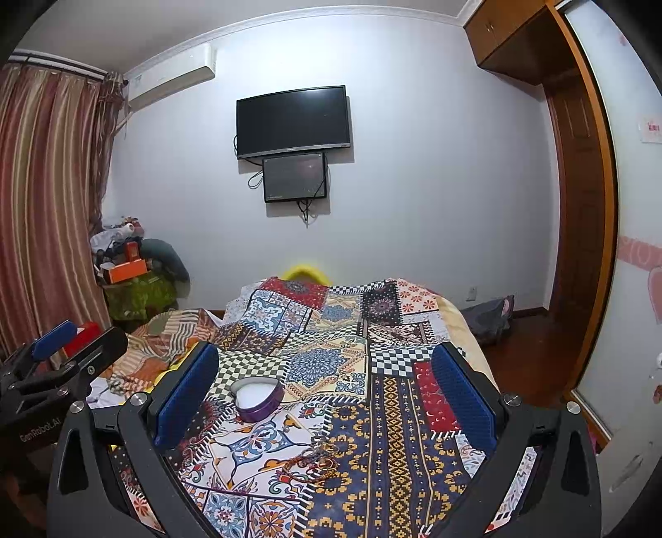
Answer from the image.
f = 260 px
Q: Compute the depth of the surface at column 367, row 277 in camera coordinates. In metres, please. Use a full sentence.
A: The estimated depth of the surface at column 367, row 277 from the camera is 1.68 metres.
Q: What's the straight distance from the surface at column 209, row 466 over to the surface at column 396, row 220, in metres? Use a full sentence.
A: The Euclidean distance from the surface at column 209, row 466 to the surface at column 396, row 220 measures 1.57 metres.
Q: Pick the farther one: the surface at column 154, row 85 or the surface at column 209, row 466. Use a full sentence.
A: Out of the surface at column 154, row 85 and the surface at column 209, row 466, the one further from the camera is the surface at column 154, row 85.
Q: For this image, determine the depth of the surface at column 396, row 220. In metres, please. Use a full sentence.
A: From the viewpoint of this photo, the surface at column 396, row 220 is 1.56 metres away.
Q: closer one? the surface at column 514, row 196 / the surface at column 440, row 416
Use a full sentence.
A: Of the surface at column 514, row 196 and the surface at column 440, row 416, the lower depth value goes to the surface at column 440, row 416.
